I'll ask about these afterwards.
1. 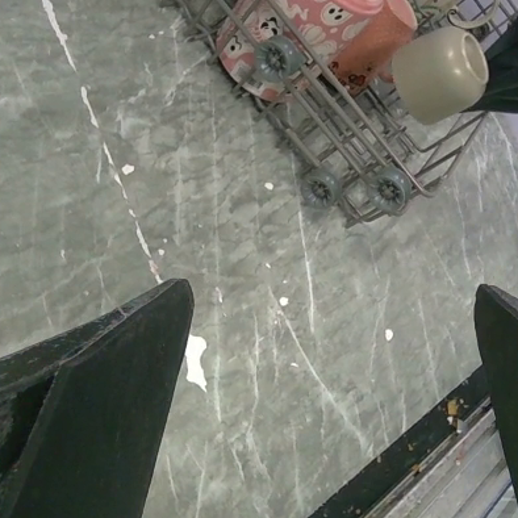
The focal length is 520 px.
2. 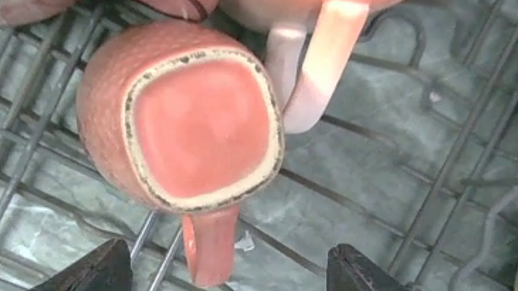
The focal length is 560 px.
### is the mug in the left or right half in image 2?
left

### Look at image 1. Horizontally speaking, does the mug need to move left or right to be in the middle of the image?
left

